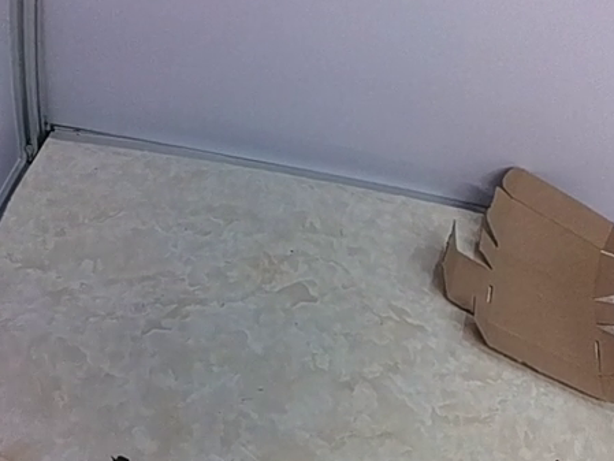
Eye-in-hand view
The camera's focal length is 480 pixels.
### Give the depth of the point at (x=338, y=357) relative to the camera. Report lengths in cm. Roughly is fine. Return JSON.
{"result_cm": 45}

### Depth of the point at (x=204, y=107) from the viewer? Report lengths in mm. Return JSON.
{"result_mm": 582}

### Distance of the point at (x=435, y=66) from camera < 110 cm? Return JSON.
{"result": true}

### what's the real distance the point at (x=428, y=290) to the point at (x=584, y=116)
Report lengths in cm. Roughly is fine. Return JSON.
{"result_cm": 35}

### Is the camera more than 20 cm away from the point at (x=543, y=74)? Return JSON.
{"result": true}

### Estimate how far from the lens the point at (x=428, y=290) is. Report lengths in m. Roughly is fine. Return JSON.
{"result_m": 0.54}

